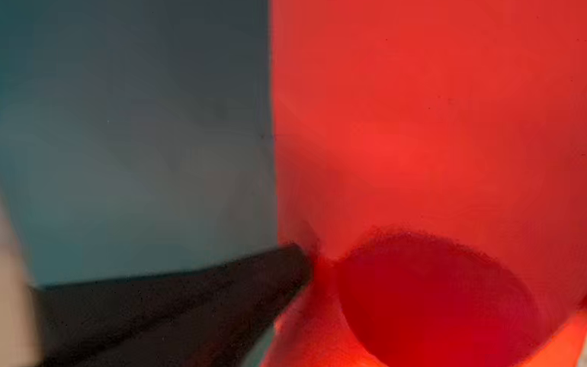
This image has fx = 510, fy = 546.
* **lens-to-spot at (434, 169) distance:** 12.3 centimeters
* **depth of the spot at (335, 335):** 15.4 centimeters
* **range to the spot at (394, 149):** 13.1 centimeters
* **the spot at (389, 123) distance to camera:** 13.1 centimeters
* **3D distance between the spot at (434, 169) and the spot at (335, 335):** 6.0 centimeters
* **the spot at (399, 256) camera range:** 13.5 centimeters
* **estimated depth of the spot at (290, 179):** 16.5 centimeters
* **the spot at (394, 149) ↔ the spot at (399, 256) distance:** 2.6 centimeters
